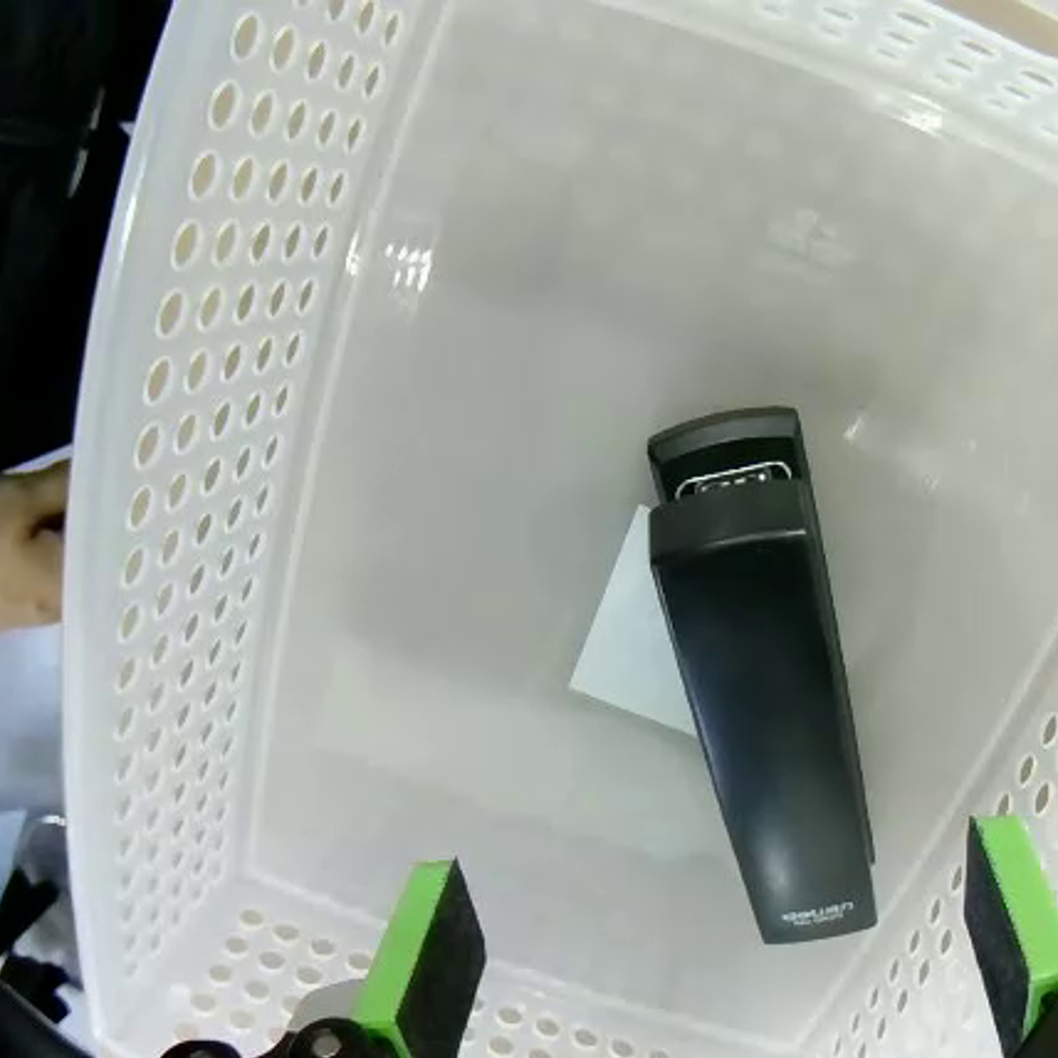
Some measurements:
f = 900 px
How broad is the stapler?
2.9 cm
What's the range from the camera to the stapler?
16.1 cm
